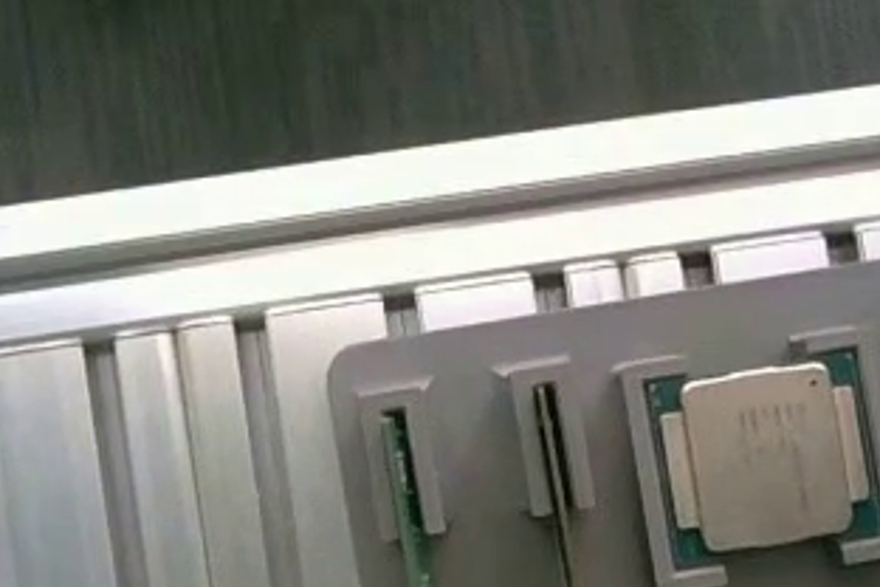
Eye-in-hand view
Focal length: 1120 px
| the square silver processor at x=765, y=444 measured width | 3.8cm. |
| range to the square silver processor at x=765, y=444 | 27.4cm. |
